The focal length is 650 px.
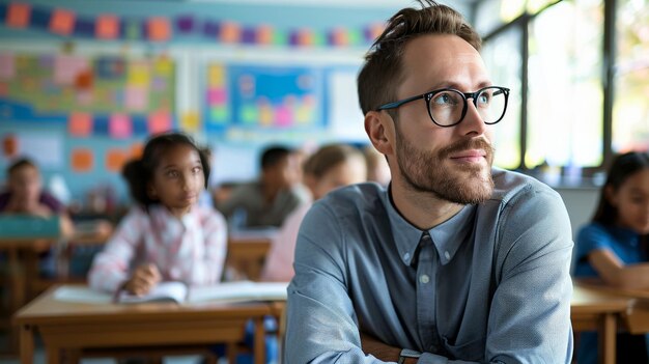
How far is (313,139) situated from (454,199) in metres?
5.25

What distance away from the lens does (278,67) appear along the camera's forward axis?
636cm

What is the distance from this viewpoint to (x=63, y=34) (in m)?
6.01

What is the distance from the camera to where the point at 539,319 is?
3.75 feet

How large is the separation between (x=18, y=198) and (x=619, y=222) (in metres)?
3.94

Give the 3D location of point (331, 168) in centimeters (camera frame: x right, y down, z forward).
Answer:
(3, -6, 265)

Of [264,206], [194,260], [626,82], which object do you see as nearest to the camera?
[194,260]

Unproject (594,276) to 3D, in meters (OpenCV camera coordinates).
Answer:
(0.92, 0.32, 2.22)

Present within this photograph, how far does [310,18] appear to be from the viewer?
6.44 metres

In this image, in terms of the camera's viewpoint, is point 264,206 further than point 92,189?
No

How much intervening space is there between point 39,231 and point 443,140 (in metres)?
3.22

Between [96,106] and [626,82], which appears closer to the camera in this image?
[626,82]

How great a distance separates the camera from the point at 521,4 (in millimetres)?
5180

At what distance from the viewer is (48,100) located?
5.91 meters

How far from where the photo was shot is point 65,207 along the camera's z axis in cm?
546

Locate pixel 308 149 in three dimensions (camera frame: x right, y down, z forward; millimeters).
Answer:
(-157, -314, 6352)

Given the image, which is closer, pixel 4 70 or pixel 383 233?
pixel 383 233

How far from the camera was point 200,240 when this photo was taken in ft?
6.86

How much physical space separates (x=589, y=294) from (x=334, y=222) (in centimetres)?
96

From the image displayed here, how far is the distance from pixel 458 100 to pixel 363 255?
369 mm

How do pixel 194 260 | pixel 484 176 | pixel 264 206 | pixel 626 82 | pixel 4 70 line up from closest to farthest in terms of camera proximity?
pixel 484 176 < pixel 194 260 < pixel 626 82 < pixel 264 206 < pixel 4 70

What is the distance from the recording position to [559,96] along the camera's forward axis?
177 inches

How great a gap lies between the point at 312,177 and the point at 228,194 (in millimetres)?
2312
